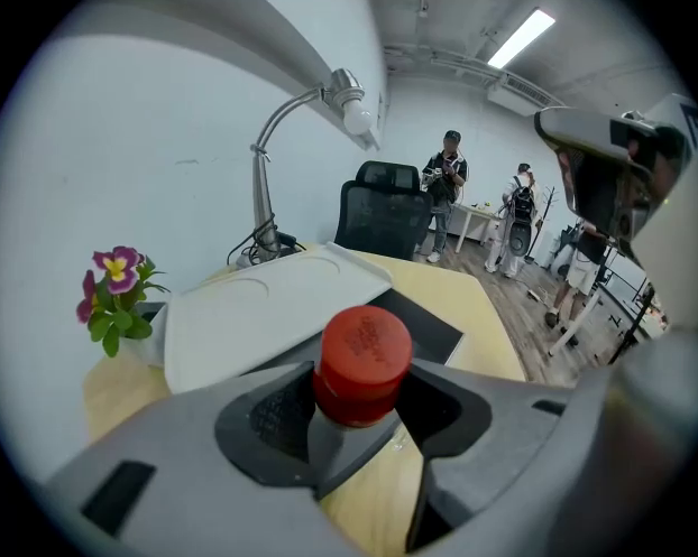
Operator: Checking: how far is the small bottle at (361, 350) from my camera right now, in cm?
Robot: Roughly 6.3 cm.
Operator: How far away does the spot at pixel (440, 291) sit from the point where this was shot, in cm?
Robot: Around 35.9 cm.
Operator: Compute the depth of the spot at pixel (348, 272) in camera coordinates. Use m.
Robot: Roughly 0.240 m.
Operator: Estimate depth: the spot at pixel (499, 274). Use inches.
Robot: 81.4 in from the camera.
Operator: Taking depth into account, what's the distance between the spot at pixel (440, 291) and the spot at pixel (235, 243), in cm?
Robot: Approximately 70.3 cm.
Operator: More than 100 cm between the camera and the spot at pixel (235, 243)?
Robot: no
